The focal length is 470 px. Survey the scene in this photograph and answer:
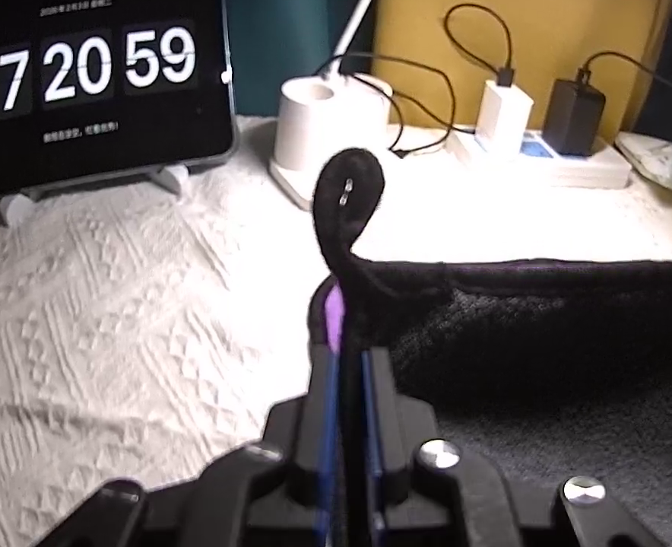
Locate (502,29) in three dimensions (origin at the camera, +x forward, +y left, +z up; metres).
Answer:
(0.371, -0.154, 0.225)

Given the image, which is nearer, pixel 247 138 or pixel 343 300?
pixel 343 300

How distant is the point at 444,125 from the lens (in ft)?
1.383

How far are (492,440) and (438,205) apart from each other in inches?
10.00

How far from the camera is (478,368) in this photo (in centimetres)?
13.9

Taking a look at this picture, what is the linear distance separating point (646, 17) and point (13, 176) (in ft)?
1.926

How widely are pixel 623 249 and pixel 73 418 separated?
405 millimetres

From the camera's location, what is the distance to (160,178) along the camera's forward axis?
348 millimetres

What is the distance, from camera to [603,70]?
38.7cm

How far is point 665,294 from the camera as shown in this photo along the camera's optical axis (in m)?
0.145

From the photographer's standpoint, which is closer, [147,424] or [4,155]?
[147,424]

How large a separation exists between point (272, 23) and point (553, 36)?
0.263 metres

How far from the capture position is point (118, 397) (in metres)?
0.208

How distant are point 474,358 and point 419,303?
0.026 meters

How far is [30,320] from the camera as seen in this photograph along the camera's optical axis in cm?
23.4

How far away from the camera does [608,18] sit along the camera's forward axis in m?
0.341

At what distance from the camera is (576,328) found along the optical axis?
0.141 meters

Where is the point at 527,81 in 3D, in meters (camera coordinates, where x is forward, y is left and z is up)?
(0.406, -0.189, 0.188)

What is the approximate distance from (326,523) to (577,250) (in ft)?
1.074

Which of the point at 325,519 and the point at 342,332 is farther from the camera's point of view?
the point at 342,332

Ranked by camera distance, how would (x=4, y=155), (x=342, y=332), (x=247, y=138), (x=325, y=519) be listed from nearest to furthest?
(x=325, y=519)
(x=342, y=332)
(x=4, y=155)
(x=247, y=138)

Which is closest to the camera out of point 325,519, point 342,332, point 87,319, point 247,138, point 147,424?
point 325,519

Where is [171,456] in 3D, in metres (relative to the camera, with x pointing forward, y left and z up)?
(0.189, 0.074, -0.083)
